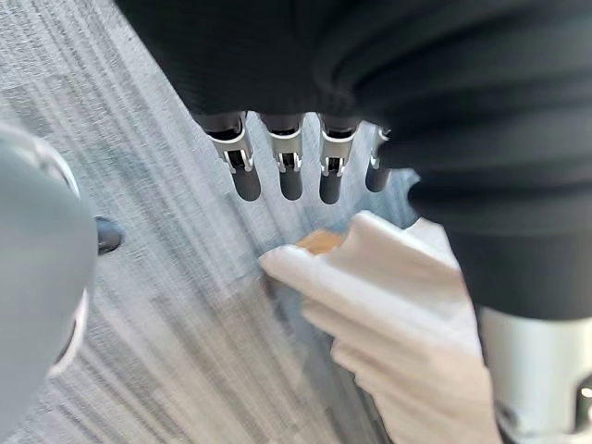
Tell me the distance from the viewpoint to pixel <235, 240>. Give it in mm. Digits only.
623

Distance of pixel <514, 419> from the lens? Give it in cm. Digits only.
7.6

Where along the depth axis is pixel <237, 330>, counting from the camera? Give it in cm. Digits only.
67.1

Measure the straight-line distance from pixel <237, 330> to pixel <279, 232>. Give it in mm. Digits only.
256

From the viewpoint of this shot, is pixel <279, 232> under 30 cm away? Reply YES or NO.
NO.

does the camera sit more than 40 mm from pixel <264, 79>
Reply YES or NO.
YES.

